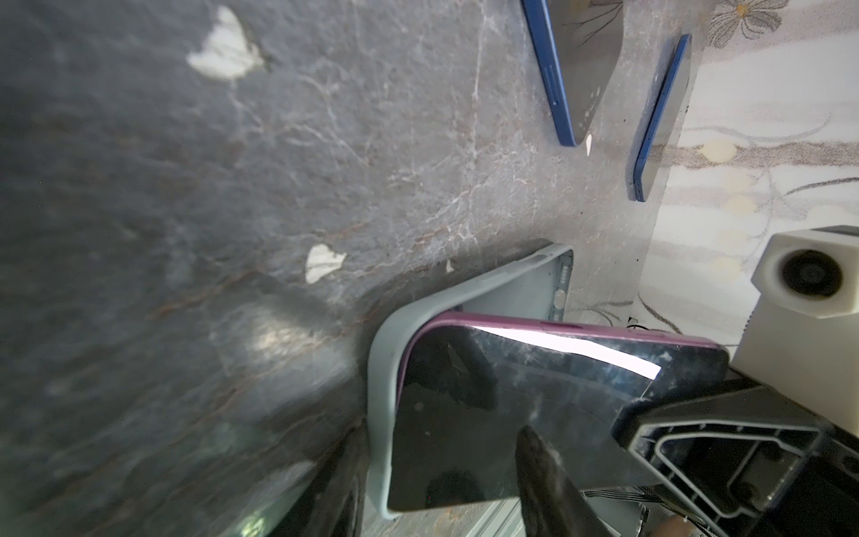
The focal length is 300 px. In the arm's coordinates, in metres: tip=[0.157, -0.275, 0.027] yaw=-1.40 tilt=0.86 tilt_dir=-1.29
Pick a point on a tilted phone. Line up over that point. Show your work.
Tilted phone: at (488, 408)
Where the gripper would land: (435, 436)
Gap right in the image ≈ 0.017 m
Gap up in the image ≈ 0.003 m
Image right, in the arm's axes = (cos(yaw), sin(yaw)) = (cos(-1.40), sin(-1.40)) = (0.170, -0.985)
Image up, in the arm's axes = (-sin(yaw), cos(yaw)) = (0.985, 0.170)
Move = gap right · image right + gap up · image up = 0.017 · (0.170, -0.985) + 0.003 · (0.985, 0.170) = (0.006, -0.016) m
New position = tip + move = (0.157, -0.275) + (0.006, -0.016) = (0.163, -0.291) m
Distance to move = √(0.006² + (-0.016)²) = 0.017 m
Lined up before moving (within 0.02 m)? 0.017 < 0.02, so yes
